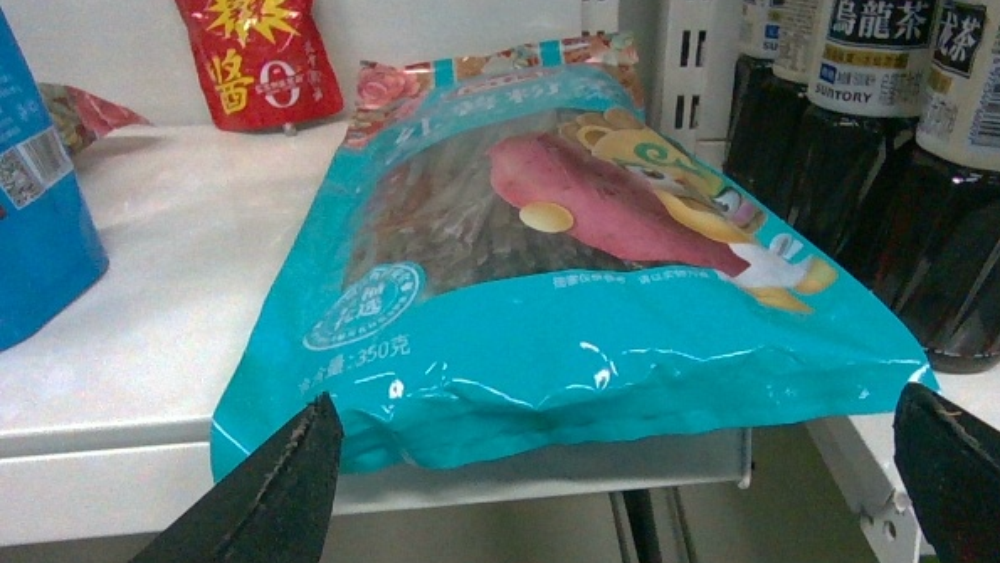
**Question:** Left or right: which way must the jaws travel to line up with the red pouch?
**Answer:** Left.

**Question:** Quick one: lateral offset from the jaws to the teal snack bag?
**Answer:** 8 millimetres left.

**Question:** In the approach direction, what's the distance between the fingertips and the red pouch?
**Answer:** 392 millimetres.

